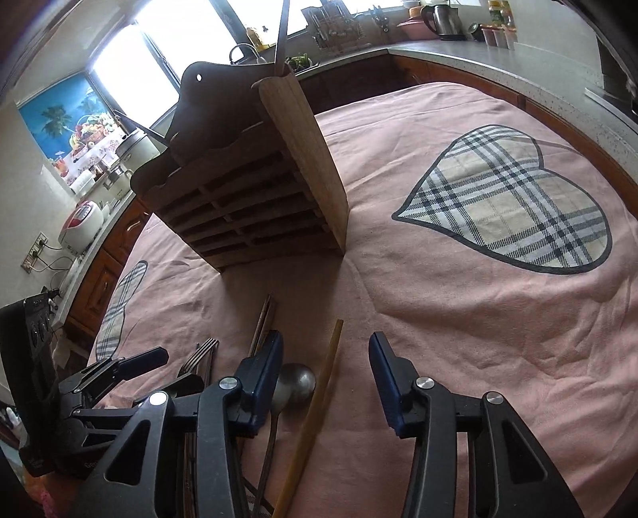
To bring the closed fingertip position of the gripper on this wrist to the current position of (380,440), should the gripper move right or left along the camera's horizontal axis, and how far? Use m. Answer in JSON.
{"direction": "right", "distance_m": 0.028}

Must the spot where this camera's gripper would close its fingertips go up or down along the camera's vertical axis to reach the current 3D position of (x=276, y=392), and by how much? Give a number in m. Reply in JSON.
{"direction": "down", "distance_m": 0.039}

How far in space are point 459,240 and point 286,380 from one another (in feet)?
0.491

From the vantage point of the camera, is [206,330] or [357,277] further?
[206,330]

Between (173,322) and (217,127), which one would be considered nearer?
(217,127)

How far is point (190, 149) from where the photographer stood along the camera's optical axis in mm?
131

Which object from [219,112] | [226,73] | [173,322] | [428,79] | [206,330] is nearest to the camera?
[226,73]

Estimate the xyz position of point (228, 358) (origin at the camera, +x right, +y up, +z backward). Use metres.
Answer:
(-0.075, -0.066, -0.173)

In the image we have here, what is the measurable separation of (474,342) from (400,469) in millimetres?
79

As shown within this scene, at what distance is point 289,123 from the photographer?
0.122 metres

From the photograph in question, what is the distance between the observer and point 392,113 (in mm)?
321

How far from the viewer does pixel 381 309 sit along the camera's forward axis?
15.1 cm

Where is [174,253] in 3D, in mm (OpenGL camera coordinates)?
(-223, 29, -316)

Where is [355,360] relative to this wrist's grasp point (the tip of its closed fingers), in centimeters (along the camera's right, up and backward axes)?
(1.7, -1.5, -0.9)

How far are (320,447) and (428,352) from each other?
0.266ft

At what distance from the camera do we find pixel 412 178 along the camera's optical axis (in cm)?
21.2

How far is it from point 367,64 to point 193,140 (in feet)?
3.833

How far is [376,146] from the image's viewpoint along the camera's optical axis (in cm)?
26.9

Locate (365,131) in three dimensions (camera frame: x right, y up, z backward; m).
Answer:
(0.058, 0.202, -0.305)

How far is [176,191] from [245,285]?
10.2cm

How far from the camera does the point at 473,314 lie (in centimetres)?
12.2

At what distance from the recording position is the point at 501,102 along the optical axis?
0.759 ft

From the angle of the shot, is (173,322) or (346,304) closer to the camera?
(346,304)

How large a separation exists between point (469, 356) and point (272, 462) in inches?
5.12

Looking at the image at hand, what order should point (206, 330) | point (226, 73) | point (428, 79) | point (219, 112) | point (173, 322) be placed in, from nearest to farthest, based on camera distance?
point (226, 73)
point (219, 112)
point (206, 330)
point (173, 322)
point (428, 79)

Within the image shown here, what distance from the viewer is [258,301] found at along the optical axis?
0.196 m

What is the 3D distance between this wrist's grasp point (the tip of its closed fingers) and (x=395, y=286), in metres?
0.060
